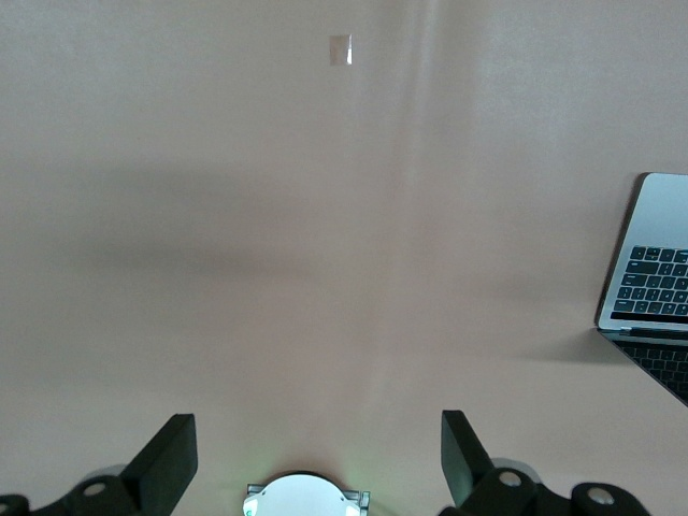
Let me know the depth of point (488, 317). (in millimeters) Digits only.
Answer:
560
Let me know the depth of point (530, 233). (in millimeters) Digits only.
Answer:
521
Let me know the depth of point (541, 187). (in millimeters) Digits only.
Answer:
501
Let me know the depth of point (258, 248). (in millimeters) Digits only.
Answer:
523
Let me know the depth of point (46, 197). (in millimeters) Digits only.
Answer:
499
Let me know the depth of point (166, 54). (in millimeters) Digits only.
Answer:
448
